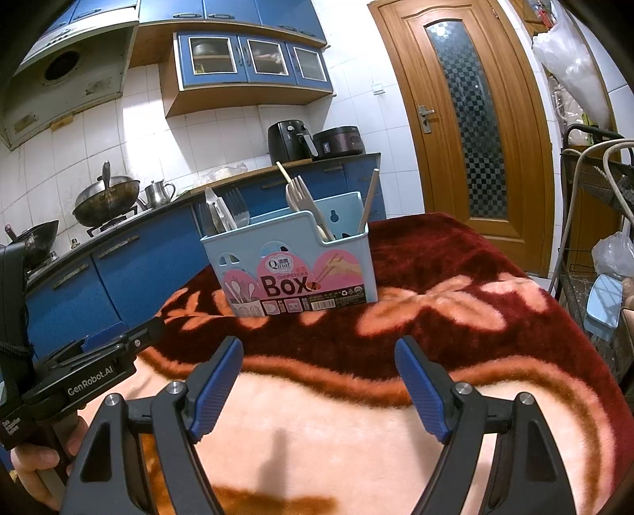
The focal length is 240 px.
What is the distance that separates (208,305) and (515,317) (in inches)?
16.22

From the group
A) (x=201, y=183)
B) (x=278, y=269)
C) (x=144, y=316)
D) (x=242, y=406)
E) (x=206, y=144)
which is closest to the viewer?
(x=242, y=406)

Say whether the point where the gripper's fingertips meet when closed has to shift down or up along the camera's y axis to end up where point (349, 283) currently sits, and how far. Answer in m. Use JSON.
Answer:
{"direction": "up", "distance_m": 0.028}

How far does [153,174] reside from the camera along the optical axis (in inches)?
37.75

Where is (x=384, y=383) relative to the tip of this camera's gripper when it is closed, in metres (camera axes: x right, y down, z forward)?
(0.046, 0.039, 0.025)

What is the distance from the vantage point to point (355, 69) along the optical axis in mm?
1192

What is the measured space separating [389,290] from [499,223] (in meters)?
1.318

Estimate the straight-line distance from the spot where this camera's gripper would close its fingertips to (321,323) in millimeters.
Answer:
112

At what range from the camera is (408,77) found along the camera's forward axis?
103.2 cm

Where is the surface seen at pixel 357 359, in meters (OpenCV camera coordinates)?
(0.031, 0.067, 0.183)

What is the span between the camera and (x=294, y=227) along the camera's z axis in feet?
0.763

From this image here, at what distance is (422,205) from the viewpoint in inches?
56.48

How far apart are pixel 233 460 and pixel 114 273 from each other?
0.714 m

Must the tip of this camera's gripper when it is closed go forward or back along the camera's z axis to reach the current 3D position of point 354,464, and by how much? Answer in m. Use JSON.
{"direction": "back", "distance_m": 0.024}

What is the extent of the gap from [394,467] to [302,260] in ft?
0.654

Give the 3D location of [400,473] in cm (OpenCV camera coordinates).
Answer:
(4.4, 10.6, 9.2)

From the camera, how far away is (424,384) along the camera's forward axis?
0.239ft

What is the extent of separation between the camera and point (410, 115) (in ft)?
3.834

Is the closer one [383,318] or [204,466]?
[204,466]

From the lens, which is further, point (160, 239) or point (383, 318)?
point (160, 239)

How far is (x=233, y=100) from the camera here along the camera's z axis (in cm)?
108.2

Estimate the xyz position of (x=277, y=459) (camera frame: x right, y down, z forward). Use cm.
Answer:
(-2.5, 11.3, 11.6)

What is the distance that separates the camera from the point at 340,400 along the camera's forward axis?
151mm

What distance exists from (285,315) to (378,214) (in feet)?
4.717

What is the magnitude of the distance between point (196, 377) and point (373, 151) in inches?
66.62

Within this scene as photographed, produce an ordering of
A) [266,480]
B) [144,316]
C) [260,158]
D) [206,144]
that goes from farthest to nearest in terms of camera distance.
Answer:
[260,158] > [206,144] > [144,316] > [266,480]

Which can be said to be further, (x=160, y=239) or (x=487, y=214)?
(x=487, y=214)
